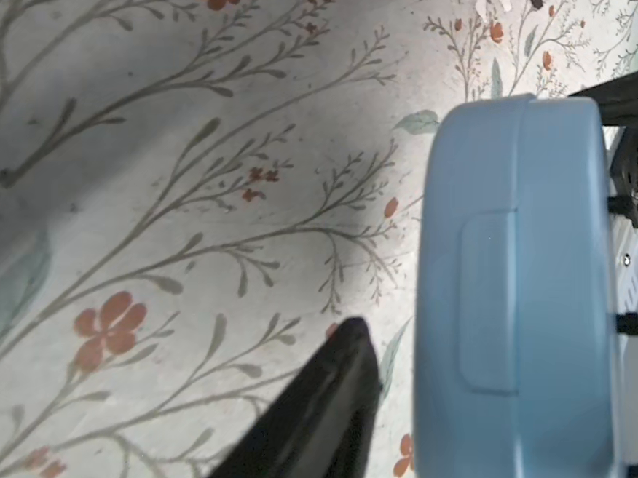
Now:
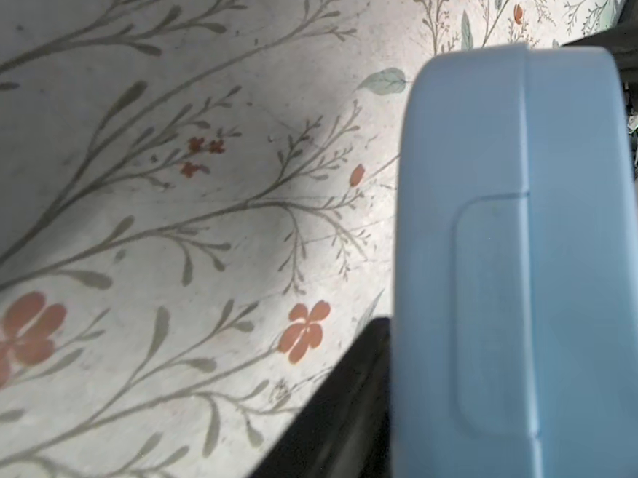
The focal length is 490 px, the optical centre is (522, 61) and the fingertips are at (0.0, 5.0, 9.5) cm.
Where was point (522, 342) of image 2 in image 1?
[507, 321]
